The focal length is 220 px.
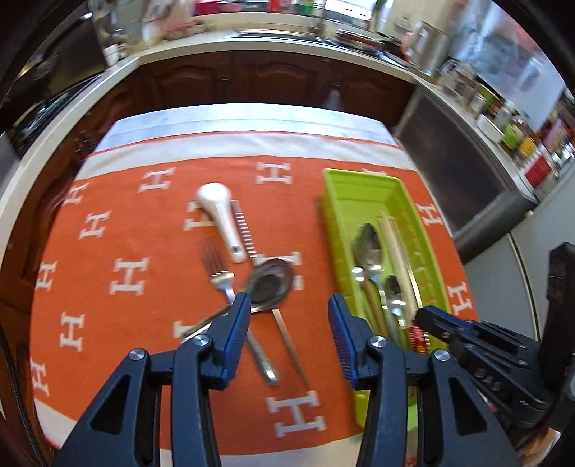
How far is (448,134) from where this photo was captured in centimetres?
55.1

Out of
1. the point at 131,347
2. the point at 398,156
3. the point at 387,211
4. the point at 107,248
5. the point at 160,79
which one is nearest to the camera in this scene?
the point at 131,347

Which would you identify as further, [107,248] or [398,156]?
[398,156]

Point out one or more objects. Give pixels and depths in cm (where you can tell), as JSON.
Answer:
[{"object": "large steel spoon", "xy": [368, 246], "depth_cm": 23.5}, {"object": "fork", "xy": [219, 273], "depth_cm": 22.1}, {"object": "lime green tray", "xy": [345, 187], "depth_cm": 27.9}, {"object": "pale countertop", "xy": [252, 43]}]

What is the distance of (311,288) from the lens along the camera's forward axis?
23.1cm

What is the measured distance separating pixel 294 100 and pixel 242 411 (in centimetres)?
92.3

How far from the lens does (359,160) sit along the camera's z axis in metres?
0.356

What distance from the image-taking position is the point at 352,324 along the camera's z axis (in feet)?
0.287

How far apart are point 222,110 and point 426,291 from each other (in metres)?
0.485

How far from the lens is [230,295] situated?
0.213 metres

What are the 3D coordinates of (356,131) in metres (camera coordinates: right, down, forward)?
(0.152, -0.244, 0.417)

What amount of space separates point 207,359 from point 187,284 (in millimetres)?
162

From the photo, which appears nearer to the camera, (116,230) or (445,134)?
(116,230)

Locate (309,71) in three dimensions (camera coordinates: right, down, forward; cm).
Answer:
(8.5, -63.2, 62.8)

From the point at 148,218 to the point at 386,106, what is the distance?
0.988 meters

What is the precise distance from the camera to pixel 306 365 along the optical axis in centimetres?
18.9

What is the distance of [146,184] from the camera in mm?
268

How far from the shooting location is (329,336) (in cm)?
20.7
